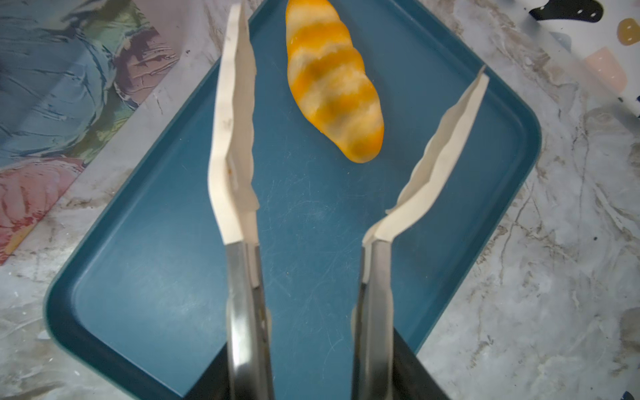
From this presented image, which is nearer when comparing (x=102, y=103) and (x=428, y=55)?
(x=102, y=103)

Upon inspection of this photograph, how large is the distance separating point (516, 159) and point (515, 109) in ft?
0.144

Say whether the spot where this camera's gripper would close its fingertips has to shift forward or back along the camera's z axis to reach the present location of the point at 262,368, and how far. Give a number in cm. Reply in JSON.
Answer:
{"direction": "back", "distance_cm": 3.6}

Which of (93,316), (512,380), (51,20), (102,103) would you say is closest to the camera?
(51,20)

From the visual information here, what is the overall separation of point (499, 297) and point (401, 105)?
19.9cm

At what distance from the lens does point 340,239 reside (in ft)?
0.640

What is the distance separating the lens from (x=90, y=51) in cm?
13.3

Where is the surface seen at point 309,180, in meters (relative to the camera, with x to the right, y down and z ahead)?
(-0.004, -0.015, 0.193)

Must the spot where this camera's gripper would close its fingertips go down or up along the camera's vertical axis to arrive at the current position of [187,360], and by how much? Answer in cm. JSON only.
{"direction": "down", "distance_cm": 7.5}

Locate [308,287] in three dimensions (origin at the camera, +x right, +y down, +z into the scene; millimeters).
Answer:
(-5, 72, 192)

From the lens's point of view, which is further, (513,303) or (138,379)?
(513,303)

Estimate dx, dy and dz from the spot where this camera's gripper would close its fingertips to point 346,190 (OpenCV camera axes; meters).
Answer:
(0.029, -0.057, 0.101)

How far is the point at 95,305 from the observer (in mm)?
179

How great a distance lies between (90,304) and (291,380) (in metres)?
0.173

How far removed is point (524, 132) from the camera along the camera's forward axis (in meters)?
0.215

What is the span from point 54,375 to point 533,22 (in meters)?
0.550

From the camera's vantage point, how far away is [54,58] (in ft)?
0.393

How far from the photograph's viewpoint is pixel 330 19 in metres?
0.165

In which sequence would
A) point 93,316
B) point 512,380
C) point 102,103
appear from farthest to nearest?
point 512,380, point 93,316, point 102,103

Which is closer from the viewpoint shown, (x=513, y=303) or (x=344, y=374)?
(x=344, y=374)

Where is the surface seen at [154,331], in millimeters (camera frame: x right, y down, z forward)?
(-131, 102, 182)

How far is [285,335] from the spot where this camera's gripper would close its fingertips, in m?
0.116

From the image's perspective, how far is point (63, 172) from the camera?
169 mm

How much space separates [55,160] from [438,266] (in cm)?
31.3

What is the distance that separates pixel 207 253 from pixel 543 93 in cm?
35.1

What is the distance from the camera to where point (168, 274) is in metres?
0.183

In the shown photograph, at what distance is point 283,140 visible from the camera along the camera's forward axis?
19.1 centimetres
